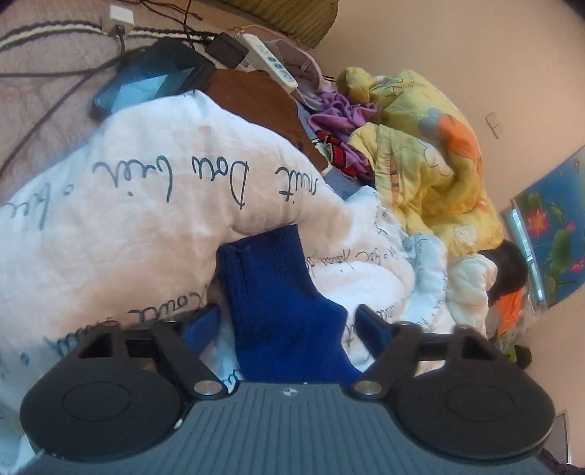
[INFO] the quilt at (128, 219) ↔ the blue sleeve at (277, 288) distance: 9.3 cm
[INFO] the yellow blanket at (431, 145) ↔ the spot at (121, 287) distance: 58.1 cm
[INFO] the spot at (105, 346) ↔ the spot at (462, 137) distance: 64.9 cm
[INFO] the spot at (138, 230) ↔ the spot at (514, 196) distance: 220.4 cm
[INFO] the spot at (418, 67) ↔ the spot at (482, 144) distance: 66.7 cm
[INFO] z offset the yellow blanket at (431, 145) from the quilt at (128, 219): 38.5 cm
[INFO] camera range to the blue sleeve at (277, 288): 16.0 cm
